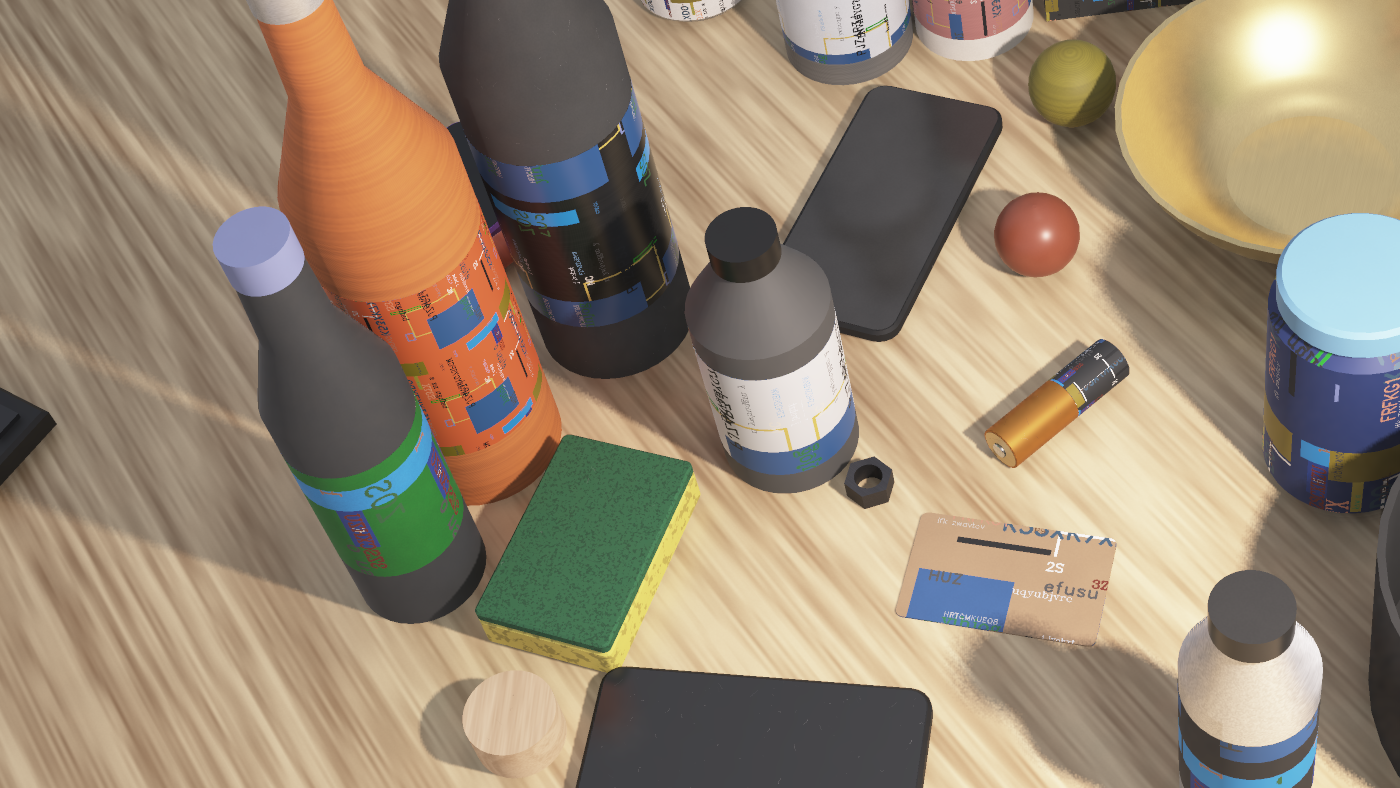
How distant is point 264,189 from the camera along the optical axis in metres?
1.166

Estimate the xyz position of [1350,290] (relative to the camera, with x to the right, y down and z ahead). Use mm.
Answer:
(252, -40, 847)

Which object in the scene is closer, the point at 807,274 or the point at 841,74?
the point at 807,274

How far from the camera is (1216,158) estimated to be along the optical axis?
105.4 centimetres

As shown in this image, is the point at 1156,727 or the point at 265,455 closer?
the point at 1156,727

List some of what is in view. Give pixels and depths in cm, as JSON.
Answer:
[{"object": "battery", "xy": [1057, 403], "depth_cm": 96.7}, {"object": "bottle", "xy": [351, 430], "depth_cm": 87.2}]

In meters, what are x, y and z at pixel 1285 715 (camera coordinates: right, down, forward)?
(0.207, 0.114, 0.774)

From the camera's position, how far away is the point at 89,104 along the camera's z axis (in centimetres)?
123.3

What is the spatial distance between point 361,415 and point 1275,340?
0.364 meters

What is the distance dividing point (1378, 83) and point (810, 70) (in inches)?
11.10

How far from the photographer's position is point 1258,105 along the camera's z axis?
42.04 inches

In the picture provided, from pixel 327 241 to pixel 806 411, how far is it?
0.218 m

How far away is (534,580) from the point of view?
953 millimetres

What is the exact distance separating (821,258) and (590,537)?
192mm

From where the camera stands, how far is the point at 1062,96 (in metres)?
1.060

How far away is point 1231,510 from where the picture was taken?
94.1 centimetres

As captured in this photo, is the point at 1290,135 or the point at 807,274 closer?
the point at 807,274

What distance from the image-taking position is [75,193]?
119.1cm
